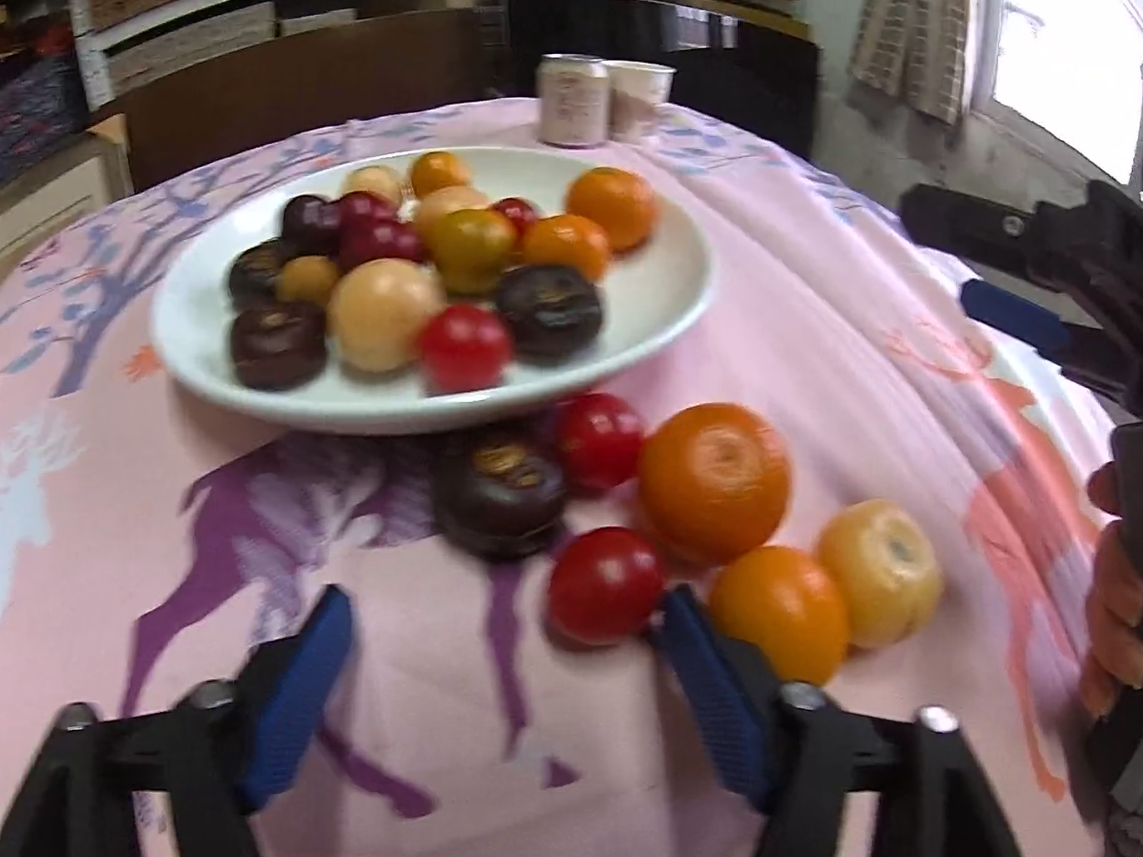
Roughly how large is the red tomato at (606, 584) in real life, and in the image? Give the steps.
True size ≈ 3.0 cm
Edges: (578, 641), (633, 531)
Apparent size = √((633 - 578)² + (641 - 531)²) = 123 px
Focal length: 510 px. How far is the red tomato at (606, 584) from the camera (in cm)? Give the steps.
Distance = focal length × true size / apparent size = 510 × 3.0 / 123 = 12.4 cm
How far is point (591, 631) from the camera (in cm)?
11.6
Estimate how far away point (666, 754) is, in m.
0.11
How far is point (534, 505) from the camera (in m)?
0.13
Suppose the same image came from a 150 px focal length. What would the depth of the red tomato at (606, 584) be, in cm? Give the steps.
Distance = focal length × true size / apparent size = 150 × 3.0 / 123 = 3.7 cm
